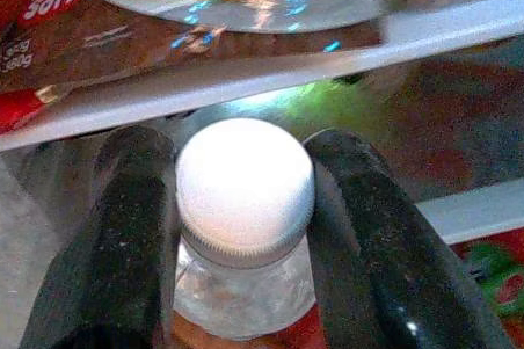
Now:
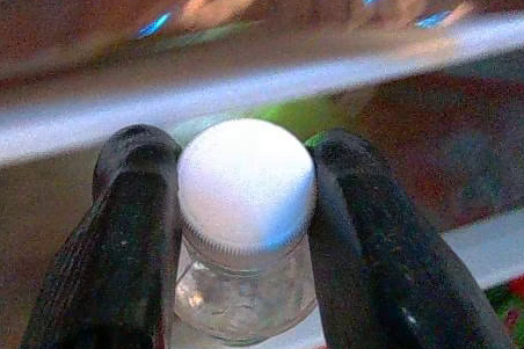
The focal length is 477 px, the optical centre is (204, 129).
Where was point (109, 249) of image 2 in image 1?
on the gripper
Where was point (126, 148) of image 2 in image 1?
on the gripper
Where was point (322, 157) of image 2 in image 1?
on the gripper
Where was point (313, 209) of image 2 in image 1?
on the gripper
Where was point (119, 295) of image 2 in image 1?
on the gripper
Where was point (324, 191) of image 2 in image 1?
on the gripper
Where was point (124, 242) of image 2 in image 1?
on the gripper
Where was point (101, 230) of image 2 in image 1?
on the gripper
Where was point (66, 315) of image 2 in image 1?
on the gripper
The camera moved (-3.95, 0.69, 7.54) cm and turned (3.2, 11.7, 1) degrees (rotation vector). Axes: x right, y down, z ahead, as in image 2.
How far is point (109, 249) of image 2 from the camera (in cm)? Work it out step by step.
In image 1: it moves with the camera, so can't triangulate
Depth ~ 6.3 cm
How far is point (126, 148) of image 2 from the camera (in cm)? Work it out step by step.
In image 1: it moves with the camera, so can't triangulate
Depth ~ 9.4 cm
